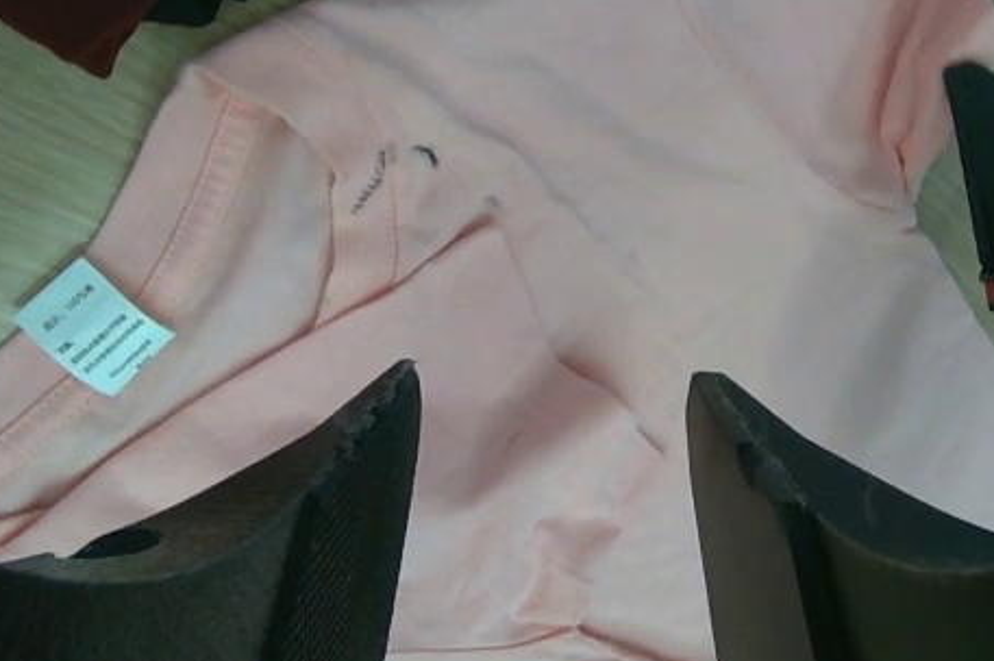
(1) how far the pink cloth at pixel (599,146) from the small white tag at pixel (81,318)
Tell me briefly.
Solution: Just about 17.6 centimeters.
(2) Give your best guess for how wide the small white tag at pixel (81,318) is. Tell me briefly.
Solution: Probably around 3.3 centimeters.
